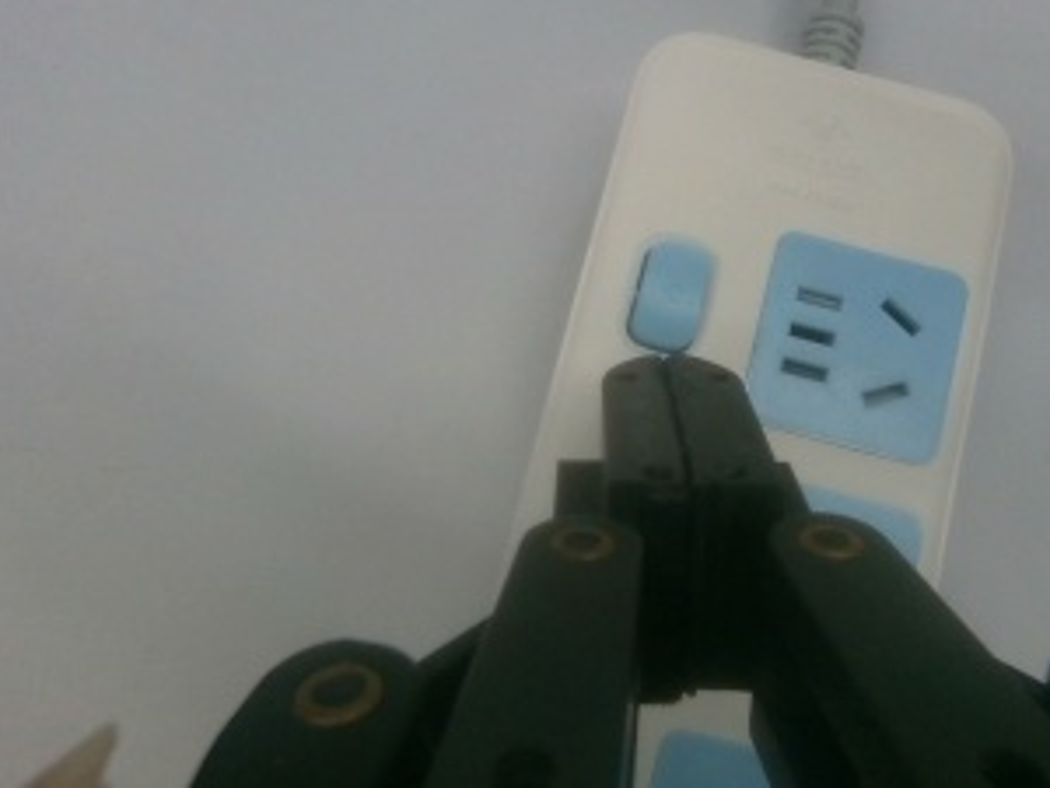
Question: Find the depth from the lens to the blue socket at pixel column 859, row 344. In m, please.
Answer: 0.129 m

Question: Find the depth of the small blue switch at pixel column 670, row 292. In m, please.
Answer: 0.130 m

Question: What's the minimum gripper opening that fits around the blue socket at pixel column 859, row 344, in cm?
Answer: 3.4 cm

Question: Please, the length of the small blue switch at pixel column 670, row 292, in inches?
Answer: 0.7 in

